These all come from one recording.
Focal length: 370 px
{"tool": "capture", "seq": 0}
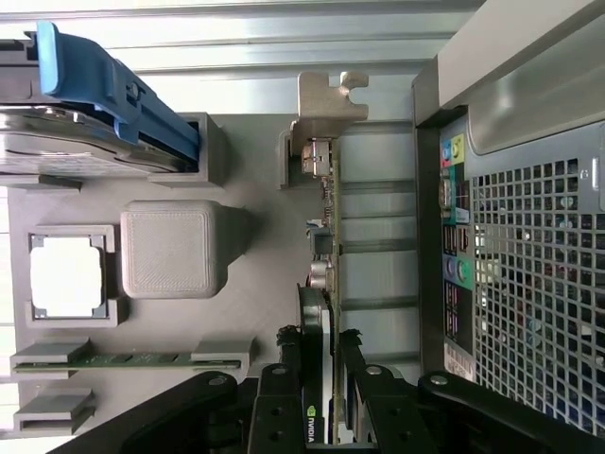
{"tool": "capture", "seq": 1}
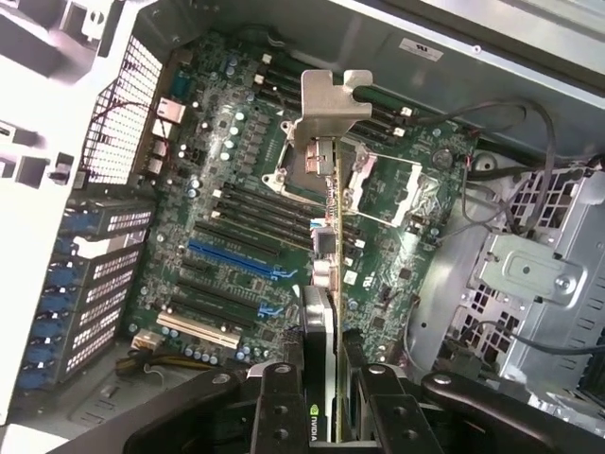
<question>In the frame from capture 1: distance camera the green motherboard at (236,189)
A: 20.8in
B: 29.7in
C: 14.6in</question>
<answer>C</answer>
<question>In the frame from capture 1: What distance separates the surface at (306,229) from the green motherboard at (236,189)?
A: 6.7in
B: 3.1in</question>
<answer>B</answer>
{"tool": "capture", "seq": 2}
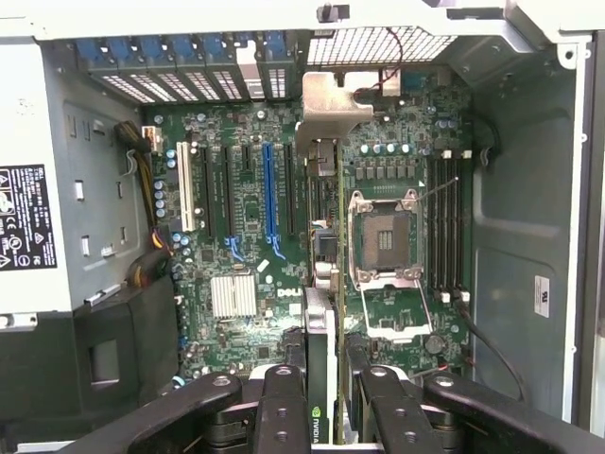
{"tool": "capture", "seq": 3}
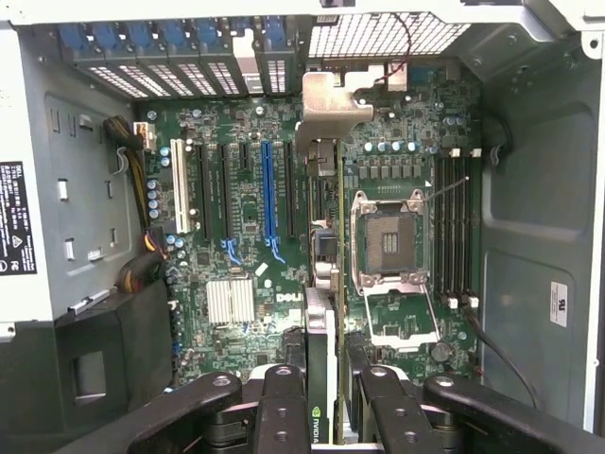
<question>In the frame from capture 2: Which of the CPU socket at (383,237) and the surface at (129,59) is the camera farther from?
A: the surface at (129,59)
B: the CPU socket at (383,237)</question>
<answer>B</answer>
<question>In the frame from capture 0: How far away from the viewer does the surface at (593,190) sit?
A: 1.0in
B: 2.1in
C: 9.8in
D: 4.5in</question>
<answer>D</answer>
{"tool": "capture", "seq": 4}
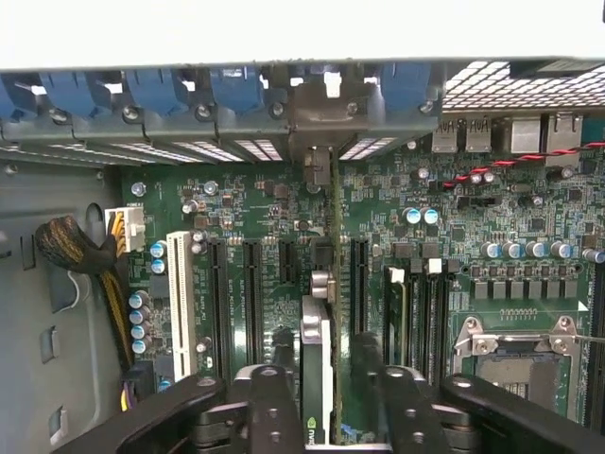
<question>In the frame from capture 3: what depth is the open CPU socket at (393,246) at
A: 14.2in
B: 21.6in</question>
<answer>A</answer>
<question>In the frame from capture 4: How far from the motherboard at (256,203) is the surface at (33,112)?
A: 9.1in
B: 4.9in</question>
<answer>B</answer>
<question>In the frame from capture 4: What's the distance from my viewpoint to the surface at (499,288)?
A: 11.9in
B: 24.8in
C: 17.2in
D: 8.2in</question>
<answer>D</answer>
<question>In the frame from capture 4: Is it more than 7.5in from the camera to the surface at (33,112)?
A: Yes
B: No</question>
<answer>B</answer>
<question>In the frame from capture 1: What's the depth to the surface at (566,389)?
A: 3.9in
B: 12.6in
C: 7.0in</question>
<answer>B</answer>
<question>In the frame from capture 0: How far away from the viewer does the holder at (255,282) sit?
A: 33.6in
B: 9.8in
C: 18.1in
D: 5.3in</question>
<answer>B</answer>
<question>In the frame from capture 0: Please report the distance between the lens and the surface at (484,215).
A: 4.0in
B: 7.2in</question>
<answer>B</answer>
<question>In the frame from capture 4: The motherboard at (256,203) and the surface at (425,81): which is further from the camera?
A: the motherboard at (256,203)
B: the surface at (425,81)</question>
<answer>A</answer>
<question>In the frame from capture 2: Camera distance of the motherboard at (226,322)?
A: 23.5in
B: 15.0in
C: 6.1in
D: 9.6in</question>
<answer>B</answer>
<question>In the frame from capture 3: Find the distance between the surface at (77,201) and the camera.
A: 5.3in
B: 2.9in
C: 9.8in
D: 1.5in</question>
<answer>C</answer>
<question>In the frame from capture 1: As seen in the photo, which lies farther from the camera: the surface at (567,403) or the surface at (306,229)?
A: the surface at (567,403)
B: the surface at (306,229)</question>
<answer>B</answer>
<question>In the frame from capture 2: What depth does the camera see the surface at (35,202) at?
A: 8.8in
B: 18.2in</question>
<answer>A</answer>
